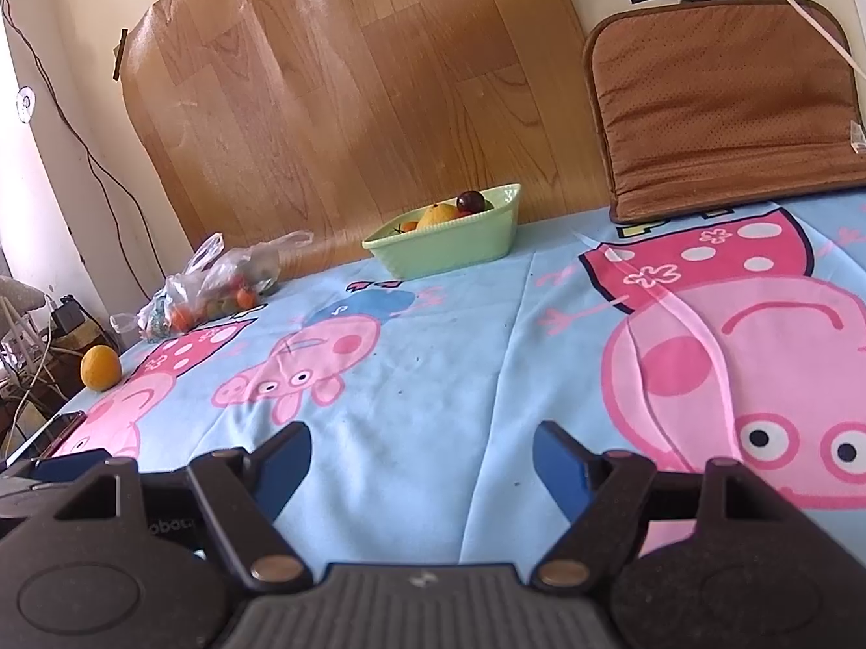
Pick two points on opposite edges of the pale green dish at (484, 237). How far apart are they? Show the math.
Real span ≈ 15.0 cm
Edges: (374, 256), (517, 216)
Apparent span = √((517 − 374)² + (256 − 216)²) = 148 px
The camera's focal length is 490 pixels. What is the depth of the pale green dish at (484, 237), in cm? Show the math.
Distance from the camera = focal length × real span ÷ apparent span = 490 × 15.0 ÷ 148 = 49.7 cm
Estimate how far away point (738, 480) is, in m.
0.072
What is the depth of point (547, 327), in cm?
30.7
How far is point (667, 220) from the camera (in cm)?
40.6
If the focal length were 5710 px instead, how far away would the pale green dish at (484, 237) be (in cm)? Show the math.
Distance from the camera = focal length × real span ÷ apparent span = 5710 × 15.0 ÷ 148 = 578.7 cm
